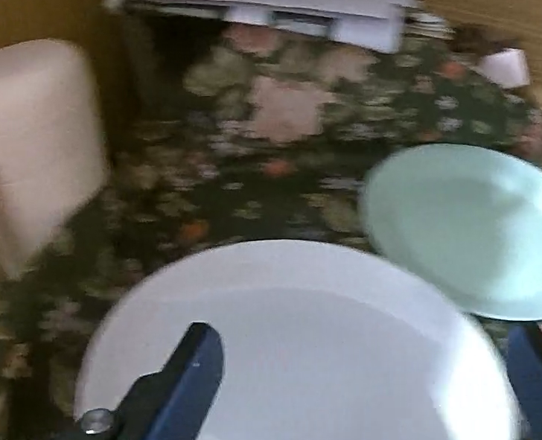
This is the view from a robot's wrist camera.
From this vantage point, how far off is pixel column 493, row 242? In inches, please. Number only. 11.8
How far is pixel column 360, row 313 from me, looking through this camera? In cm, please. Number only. 24.5
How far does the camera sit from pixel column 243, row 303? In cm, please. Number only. 24.8
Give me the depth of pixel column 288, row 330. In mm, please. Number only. 240
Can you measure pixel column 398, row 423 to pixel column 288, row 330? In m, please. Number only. 0.076
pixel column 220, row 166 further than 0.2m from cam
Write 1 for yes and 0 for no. 1
